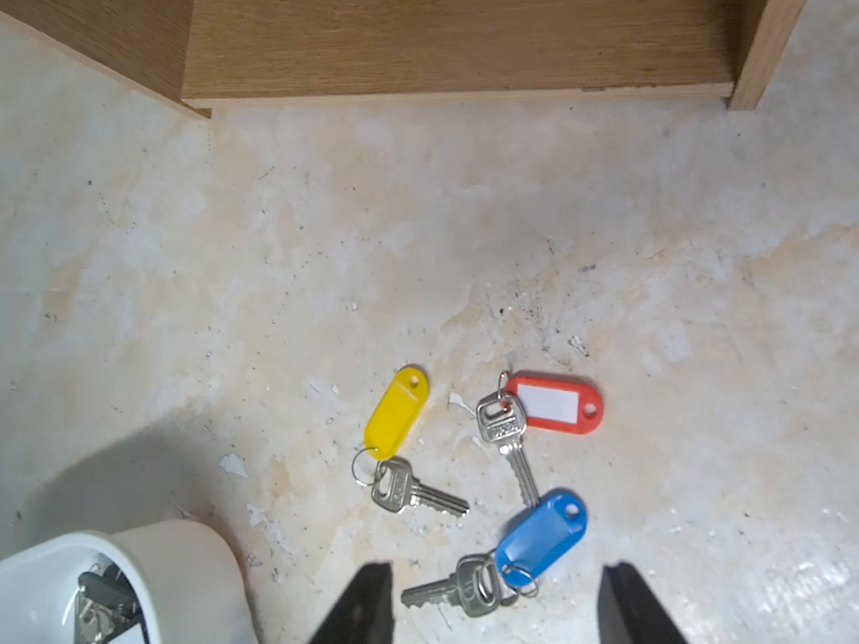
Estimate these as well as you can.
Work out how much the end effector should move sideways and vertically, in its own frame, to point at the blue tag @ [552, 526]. Right 0.035m / down 0.103m.
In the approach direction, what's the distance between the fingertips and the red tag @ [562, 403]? 0.134m.
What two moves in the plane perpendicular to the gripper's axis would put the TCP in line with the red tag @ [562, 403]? Right 0.040m / down 0.058m.
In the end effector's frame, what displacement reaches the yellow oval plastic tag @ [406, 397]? Left 0.037m / down 0.070m / forward 0.154m.
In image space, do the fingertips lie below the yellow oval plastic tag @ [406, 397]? Yes.
